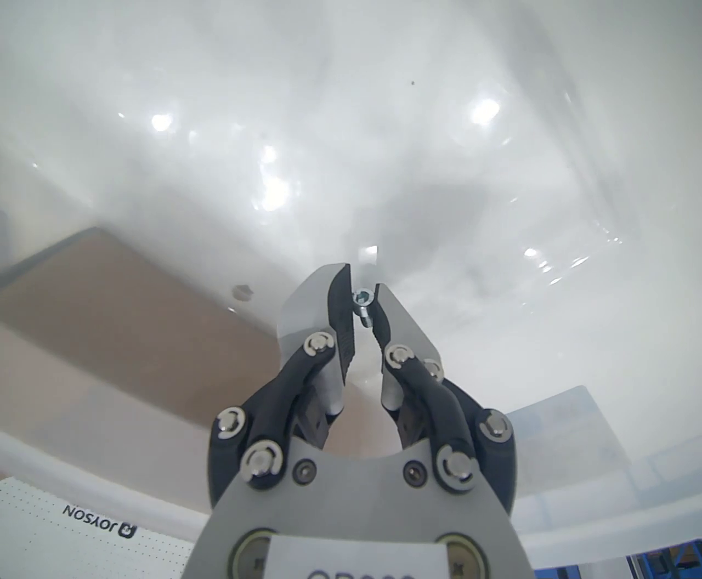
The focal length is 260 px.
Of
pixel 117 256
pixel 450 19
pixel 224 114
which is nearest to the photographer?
pixel 450 19

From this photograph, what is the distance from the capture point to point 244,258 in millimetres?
140

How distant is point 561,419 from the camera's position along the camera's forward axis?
0.225 meters

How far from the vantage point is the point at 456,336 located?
0.532ft

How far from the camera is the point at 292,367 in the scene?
86 mm

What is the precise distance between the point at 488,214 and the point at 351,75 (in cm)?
8.0

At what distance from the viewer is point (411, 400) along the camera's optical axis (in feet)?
0.263

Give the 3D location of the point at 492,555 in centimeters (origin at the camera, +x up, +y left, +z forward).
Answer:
(-5.2, -3.0, 4.7)

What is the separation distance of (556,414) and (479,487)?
234 millimetres

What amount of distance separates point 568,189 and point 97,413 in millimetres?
205

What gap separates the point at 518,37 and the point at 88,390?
0.631ft

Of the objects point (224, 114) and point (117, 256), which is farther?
point (117, 256)

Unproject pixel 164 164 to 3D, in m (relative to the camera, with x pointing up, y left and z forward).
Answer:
(0.057, 0.080, 0.112)

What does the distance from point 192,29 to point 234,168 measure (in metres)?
0.048

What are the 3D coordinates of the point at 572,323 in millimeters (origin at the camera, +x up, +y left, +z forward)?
(-19, -136, 150)

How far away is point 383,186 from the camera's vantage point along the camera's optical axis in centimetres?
11.3

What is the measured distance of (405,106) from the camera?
9.4 centimetres

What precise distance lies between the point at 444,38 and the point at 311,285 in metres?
0.100

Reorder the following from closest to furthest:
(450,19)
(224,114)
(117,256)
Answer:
(450,19) < (224,114) < (117,256)

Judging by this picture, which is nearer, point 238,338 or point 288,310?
point 288,310

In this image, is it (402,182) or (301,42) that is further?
(402,182)

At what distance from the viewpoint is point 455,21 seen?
78 millimetres

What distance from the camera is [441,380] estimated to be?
8.5 centimetres
